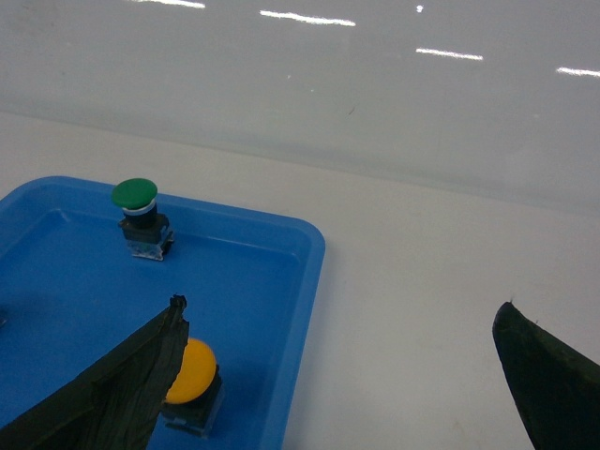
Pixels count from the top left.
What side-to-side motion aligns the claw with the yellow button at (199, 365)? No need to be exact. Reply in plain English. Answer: The lateral offset of the yellow button at (199, 365) from the gripper fingertips is 7 centimeters left.
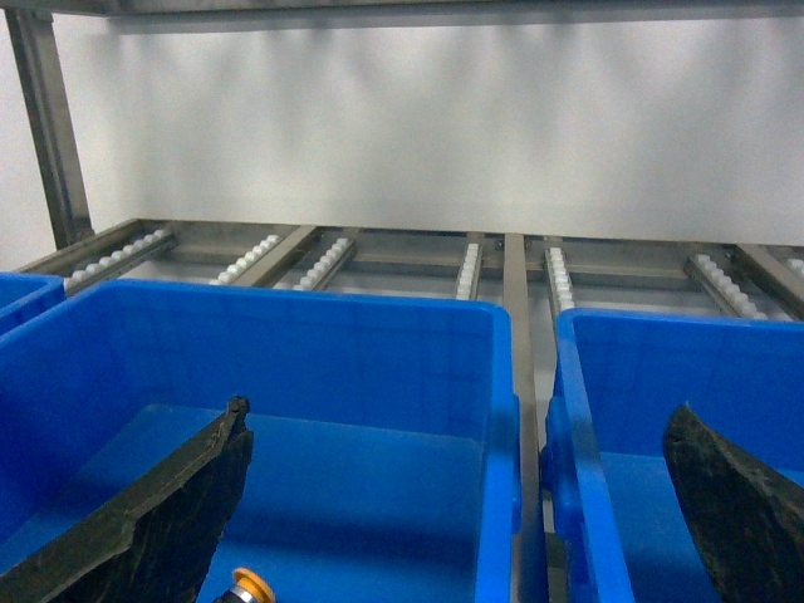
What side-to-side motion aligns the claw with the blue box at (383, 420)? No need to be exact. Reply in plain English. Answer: The lateral offset of the blue box at (383, 420) from the gripper fingertips is 4 centimeters left.
